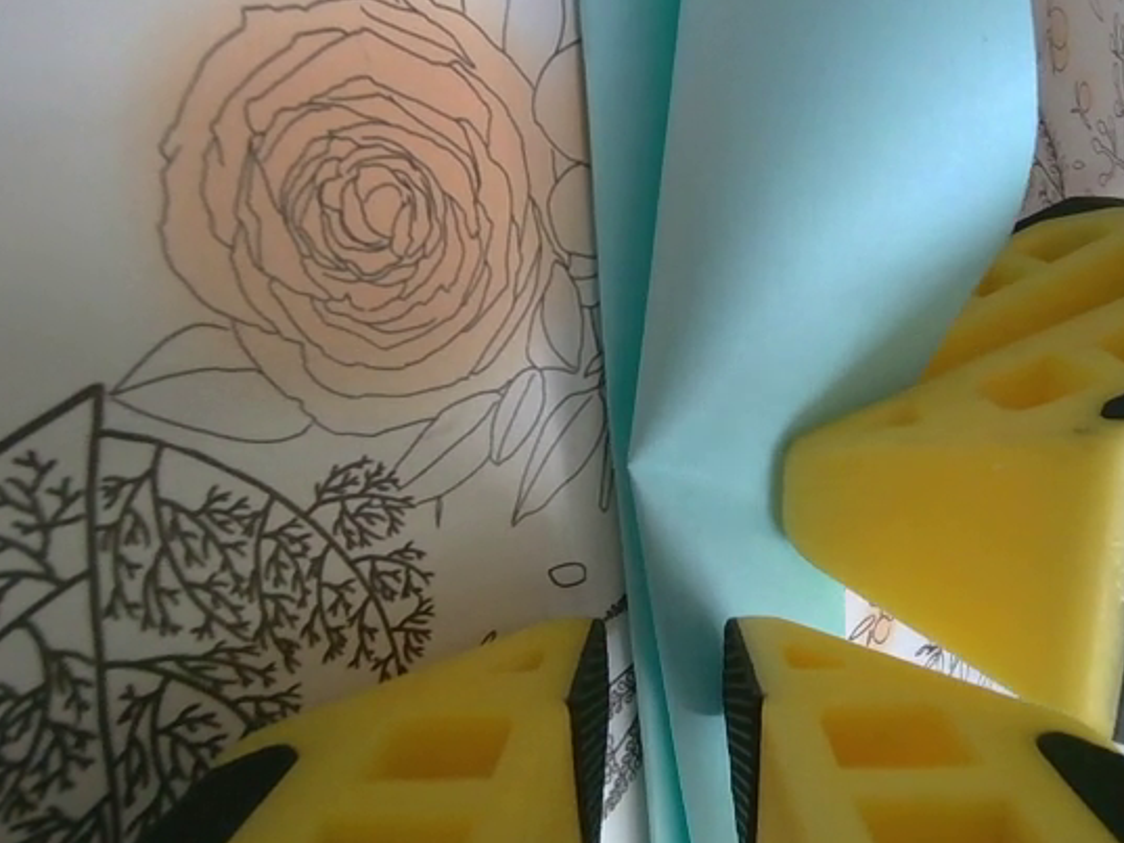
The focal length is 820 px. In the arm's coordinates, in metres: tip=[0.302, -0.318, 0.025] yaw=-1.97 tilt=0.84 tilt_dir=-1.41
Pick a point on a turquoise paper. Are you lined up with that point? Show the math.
Turquoise paper: at (850, 109)
Spot straight below the gripper: (616, 629)
Offset right in the picture ≈ 0.008 m
Offset up in the picture ≈ 0.059 m
Picture right, in the arm's axes = (cos(yaw), sin(yaw)) = (cos(-1.97), sin(-1.97)) = (-0.389, -0.921)
Picture up, in the arm's axes = (-sin(yaw), cos(yaw)) = (0.921, -0.389)
Move = offset right * picture right + offset up * picture up = 0.008 * (-0.389, -0.921) + 0.059 * (0.921, -0.389) = (0.051, -0.030) m
Goal = tip + move = (0.302, -0.318) + (0.051, -0.030) = (0.353, -0.348) m
Distance to move = sqrt(0.051^2 + (-0.030)^2) = 0.059 m
Lined up (within 0.02 m)? 0.059 >= 0.02, so no
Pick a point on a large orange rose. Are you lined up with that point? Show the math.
Large orange rose: at (358, 153)
Spot straight below the gripper: (616, 629)
Offset right in the picture ≈ -0.031 m
Offset up in the picture ≈ 0.054 m
Picture right, in the arm's axes = (cos(yaw), sin(yaw)) = (cos(-1.97), sin(-1.97)) = (-0.389, -0.921)
Picture up, in the arm's axes = (-sin(yaw), cos(yaw)) = (0.921, -0.389)
Move = offset right * picture right + offset up * picture up = -0.031 * (-0.389, -0.921) + 0.054 * (0.921, -0.389) = (0.062, 0.008) m
Goal = tip + move = (0.302, -0.318) + (0.062, 0.008) = (0.364, -0.310) m
Distance to move = sqrt(0.062^2 + 0.008^2) = 0.063 m
Lined up (within 0.02 m)? 0.063 >= 0.02, so no
